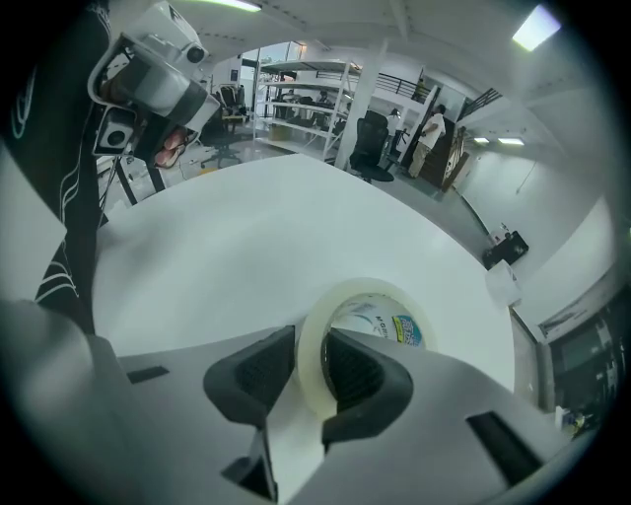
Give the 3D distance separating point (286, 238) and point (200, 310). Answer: Approx. 124 mm
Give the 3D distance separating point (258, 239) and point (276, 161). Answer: Approx. 272 mm
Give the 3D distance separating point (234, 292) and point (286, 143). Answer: Approx. 3269 mm
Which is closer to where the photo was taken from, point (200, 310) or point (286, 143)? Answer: Point (200, 310)
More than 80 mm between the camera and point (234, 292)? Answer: Yes
